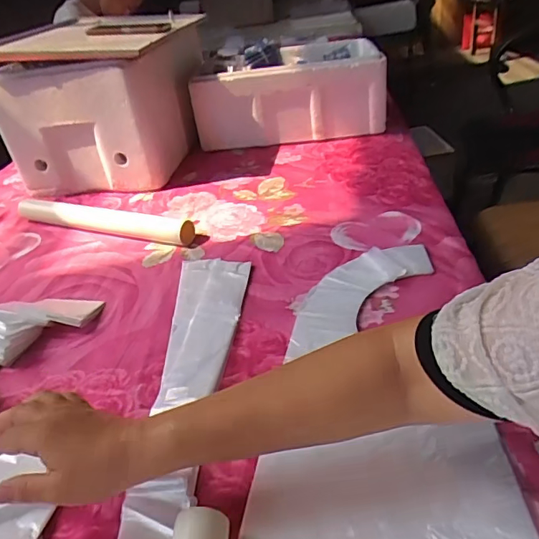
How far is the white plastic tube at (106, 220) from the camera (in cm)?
81.2
